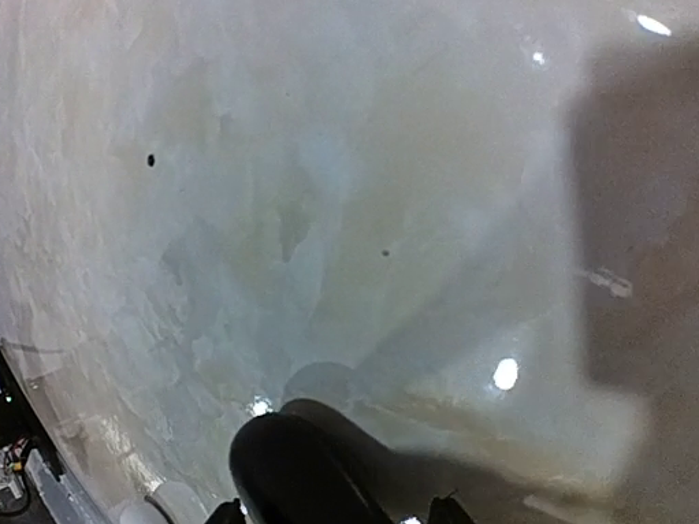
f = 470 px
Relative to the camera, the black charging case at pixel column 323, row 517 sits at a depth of 8.9 cm.
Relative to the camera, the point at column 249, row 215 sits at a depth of 11.4 cm.
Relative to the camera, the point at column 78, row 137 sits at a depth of 16.8 cm.
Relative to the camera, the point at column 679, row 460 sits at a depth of 6.4 cm.
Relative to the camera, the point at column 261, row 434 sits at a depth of 10.5 cm.
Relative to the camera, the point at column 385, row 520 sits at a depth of 9.1 cm.
